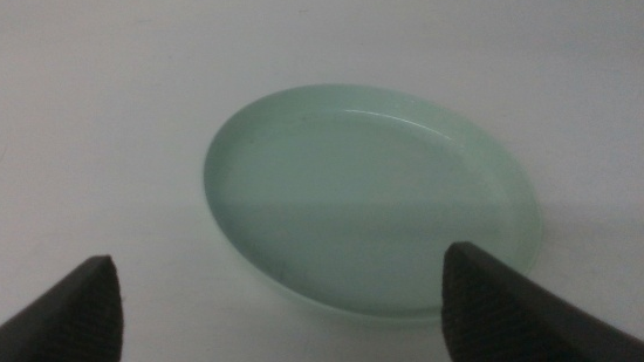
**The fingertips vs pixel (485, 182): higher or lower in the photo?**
Lower.

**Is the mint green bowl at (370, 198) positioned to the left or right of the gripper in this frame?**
Right.

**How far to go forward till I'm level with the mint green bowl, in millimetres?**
About 171 millimetres.

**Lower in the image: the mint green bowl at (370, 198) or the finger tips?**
The finger tips.

